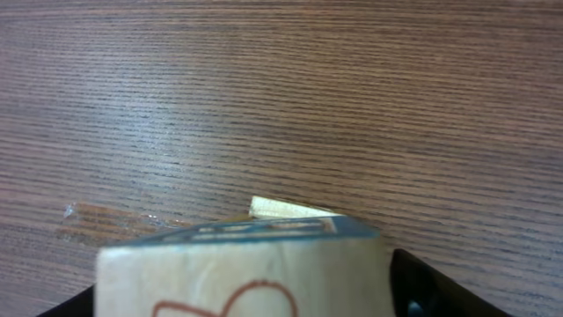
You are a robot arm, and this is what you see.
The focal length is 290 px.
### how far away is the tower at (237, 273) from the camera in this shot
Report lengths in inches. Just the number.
2.3

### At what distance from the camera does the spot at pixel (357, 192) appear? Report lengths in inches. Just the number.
4.5

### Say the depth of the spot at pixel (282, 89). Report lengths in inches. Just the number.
4.9

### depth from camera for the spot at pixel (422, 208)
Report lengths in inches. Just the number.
4.4

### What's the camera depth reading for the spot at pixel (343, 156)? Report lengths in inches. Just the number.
4.6

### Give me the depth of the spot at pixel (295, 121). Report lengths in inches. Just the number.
4.8

